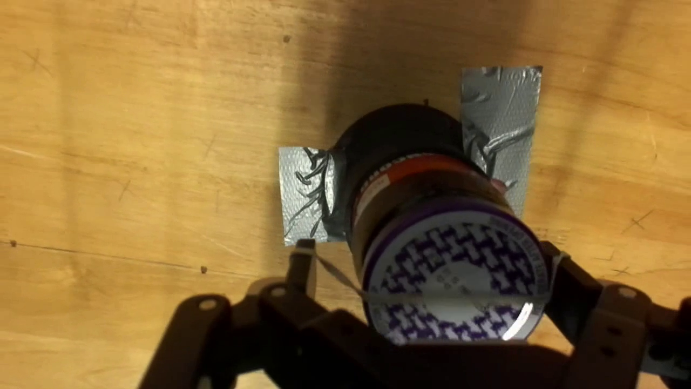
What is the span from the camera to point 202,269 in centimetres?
29.4

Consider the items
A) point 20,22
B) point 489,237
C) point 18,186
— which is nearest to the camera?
point 489,237

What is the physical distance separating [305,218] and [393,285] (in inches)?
5.70

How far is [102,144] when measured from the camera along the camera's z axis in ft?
0.86

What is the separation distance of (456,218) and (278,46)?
0.537ft

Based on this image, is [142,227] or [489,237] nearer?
[489,237]

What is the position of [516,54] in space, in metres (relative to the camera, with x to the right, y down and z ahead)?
(0.103, -0.087, 0.242)

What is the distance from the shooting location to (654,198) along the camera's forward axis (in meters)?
0.27

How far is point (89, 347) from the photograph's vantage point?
0.32m

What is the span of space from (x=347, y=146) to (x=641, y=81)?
0.19 meters

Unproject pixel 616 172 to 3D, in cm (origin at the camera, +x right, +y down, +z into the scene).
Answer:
(18.2, -1.7, 26.8)

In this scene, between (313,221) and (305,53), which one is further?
(313,221)

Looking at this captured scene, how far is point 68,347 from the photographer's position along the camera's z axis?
1.042ft

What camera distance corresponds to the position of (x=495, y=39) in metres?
0.24

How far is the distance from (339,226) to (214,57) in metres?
0.14

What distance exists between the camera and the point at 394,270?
143mm

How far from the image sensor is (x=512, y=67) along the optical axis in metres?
0.24
